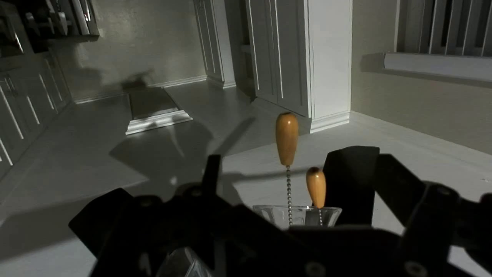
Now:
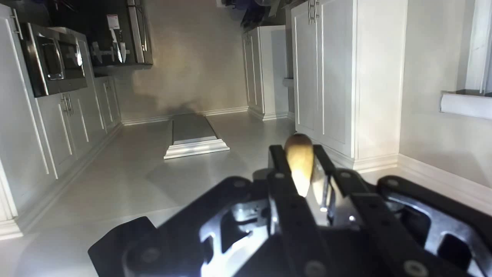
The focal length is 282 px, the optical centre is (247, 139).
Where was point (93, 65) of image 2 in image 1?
[30, 39]
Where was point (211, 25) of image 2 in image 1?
out of view
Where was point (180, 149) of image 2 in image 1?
[142, 123]
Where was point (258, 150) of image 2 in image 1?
[222, 118]
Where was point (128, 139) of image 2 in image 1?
[83, 118]
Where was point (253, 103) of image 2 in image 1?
[211, 71]
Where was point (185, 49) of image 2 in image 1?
[132, 16]
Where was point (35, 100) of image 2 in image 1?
out of view
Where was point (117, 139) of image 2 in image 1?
[71, 119]
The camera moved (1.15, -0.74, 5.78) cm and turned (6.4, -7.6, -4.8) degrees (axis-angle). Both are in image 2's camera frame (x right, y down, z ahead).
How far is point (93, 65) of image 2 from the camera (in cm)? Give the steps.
Match in image 1: (30, 39)
Lens distortion: small
Corrected for the turn = (30, 39) rotated by (-6.4, 7.6, 4.8) degrees = (97, 66)
Disparity in x = 97 - 93 = 4 px, too small to triangulate
Estimated depth ~ 283.7 cm
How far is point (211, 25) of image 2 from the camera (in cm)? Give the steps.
Match in image 1: out of view, so can't triangulate
Estimated depth ~ 400.4 cm
